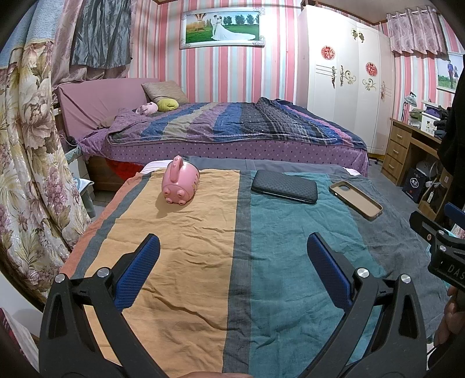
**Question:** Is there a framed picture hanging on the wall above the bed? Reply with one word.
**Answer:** Yes

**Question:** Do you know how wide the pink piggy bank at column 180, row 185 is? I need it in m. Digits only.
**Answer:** 0.073

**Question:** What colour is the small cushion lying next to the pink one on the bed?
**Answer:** The small cushion is yellow.

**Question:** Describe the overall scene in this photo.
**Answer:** This is a bedroom with a large bed against a striped wall and a tall pale wardrobe beside it. In front of the bed, a patchwork of tan, green and grey fabric is spread out with a few objects at its far end. Black gripper parts show along the lower edges of the view, and there are floral curtains on the left and a wooden desk on the right.

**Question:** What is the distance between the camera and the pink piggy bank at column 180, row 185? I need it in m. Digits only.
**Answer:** 0.338

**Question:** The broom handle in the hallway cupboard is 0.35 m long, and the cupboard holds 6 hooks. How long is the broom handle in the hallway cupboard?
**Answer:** The broom handle is 0.35 m long.

